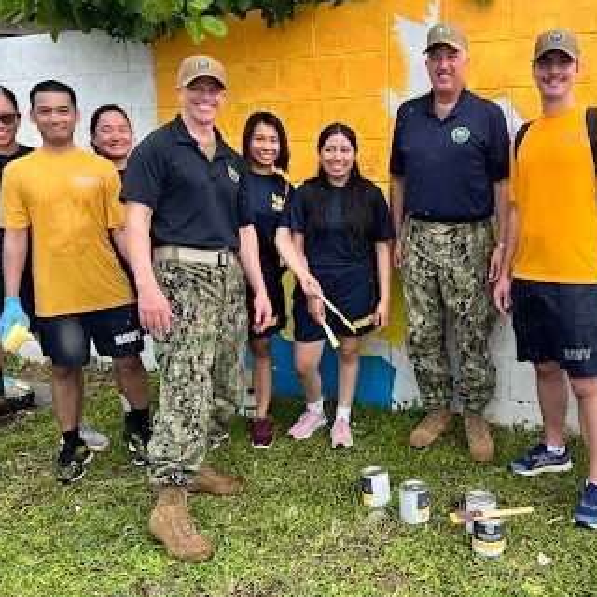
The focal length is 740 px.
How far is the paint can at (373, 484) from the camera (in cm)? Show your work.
Opposite edges: (375, 465), (375, 508)
True span across the line of sight ≈ 19.7 cm
Apparent span = 508 − 465 = 43 px
Depth = focal length × true span ÷ apparent span = 740 × 19.7 ÷ 43 = 339.0 cm
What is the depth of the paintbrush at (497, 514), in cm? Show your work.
Opposite edges: (449, 517), (533, 512)
True span across the line of sight ≈ 35.0 cm
Apparent span = √((533 − 449)² + (517 − 512)²) = 84 px
Depth = focal length × true span ÷ apparent span = 740 × 35.0 ÷ 84 = 308.3 cm
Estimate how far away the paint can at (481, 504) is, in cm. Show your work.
Opposite edges: (471, 489), (470, 534)
True span across the line of sight ≈ 19.2 cm
Apparent span = √((471 − 470)² + (534 − 489)²) = 45 px
Depth = focal length × true span ÷ apparent span = 740 × 19.2 ÷ 45 = 315.7 cm
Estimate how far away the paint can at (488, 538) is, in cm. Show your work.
Opposite edges: (488, 519), (488, 558)
True span across the line of sight ≈ 15.6 cm
Apparent span = 558 − 519 = 39 px
Depth = focal length × true span ÷ apparent span = 740 × 15.6 ÷ 39 = 296.0 cm
